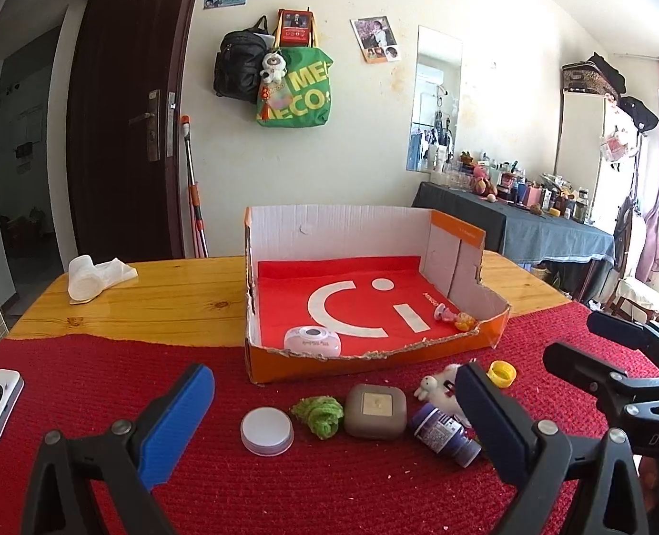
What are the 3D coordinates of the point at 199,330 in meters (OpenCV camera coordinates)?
(-0.148, 0.070, 0.304)

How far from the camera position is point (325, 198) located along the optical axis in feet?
4.764

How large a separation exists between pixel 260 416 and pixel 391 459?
0.101 meters

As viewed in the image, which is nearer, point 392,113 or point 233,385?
point 233,385

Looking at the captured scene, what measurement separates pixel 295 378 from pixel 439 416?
0.123 meters

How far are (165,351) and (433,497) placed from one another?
0.275m

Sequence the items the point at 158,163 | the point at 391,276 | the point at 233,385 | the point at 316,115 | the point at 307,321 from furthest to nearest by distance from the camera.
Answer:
the point at 316,115 > the point at 158,163 > the point at 391,276 > the point at 307,321 > the point at 233,385

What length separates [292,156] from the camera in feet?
4.337

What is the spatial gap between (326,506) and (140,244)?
3.874 feet

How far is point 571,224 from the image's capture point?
3.704 ft

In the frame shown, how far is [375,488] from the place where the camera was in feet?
0.497

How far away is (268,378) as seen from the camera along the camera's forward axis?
23.2cm

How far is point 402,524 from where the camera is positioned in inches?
4.89

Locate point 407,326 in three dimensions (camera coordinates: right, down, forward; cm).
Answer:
(9.0, 6.8, 32.4)

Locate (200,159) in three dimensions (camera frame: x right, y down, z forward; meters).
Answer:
(-0.607, -0.516, 1.217)

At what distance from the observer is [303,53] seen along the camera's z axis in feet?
3.200

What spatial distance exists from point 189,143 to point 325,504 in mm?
1382

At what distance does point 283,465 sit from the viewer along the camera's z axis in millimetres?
165

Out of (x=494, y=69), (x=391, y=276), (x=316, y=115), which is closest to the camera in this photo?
(x=391, y=276)

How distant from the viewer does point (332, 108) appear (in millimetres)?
1254

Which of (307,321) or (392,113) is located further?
(392,113)

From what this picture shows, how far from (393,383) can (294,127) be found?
122.4cm
